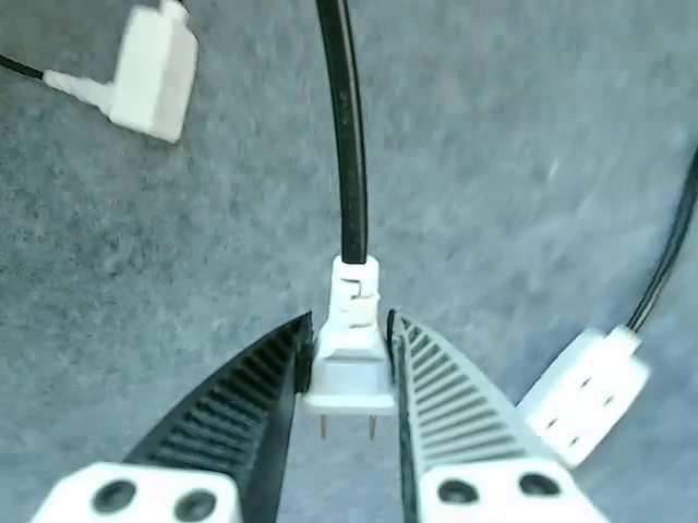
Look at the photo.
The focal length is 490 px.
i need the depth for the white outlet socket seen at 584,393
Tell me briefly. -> It's 20.7 centimeters away.
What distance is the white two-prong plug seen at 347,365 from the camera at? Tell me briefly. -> Estimated at 11.6 centimeters.
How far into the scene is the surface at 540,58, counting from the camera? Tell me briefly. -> Roughly 20.5 centimeters.
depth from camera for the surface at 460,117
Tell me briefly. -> Looks like 21.3 centimeters.
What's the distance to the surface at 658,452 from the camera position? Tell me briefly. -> Roughly 21.8 centimeters.
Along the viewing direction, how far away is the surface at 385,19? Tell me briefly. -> Its depth is about 21.2 centimeters.
